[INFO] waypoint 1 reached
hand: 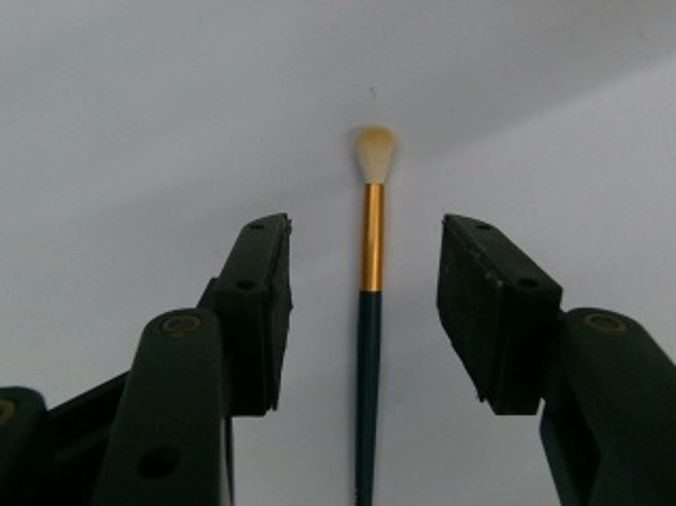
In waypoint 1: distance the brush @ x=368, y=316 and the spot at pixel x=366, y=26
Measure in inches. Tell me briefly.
Approximately 3.7 inches.
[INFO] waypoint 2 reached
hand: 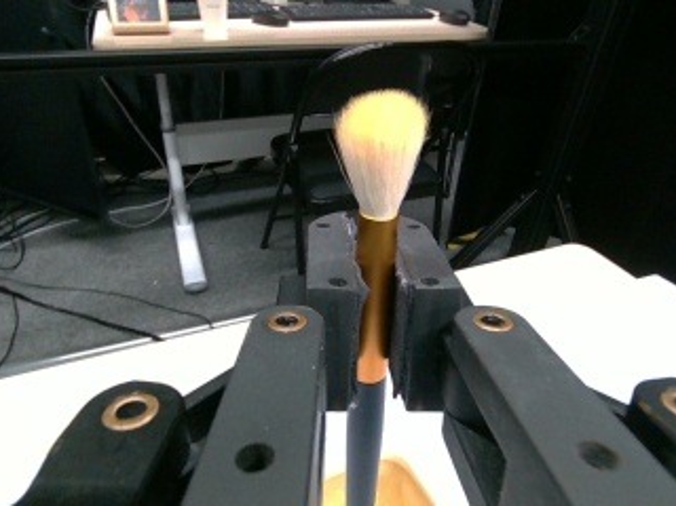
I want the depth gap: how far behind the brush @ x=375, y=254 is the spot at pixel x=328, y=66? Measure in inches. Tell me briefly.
30.7 inches, approximately.
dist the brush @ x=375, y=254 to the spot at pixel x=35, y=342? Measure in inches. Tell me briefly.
Roughly 54.5 inches in a straight line.
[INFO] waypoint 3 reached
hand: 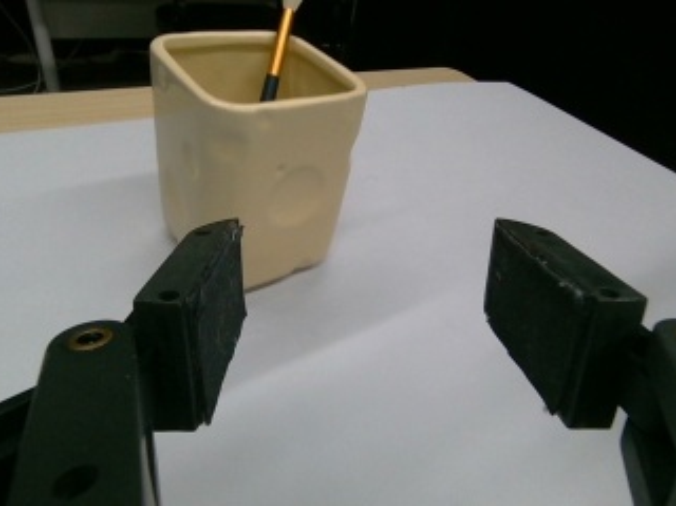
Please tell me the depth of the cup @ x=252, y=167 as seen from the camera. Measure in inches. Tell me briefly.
It's roughly 7.4 inches from the lens.
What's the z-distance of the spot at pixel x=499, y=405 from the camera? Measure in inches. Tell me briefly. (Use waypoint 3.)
About 8.9 inches from the camera.
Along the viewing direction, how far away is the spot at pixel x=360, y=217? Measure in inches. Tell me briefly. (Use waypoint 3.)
It's 12.6 inches away.
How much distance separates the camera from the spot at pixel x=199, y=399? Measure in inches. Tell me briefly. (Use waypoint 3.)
About 3.0 inches.
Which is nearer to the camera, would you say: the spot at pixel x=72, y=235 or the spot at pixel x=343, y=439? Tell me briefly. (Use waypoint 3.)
The spot at pixel x=343, y=439 is closer.
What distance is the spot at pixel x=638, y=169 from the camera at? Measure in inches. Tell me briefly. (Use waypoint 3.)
The depth is 18.9 inches.
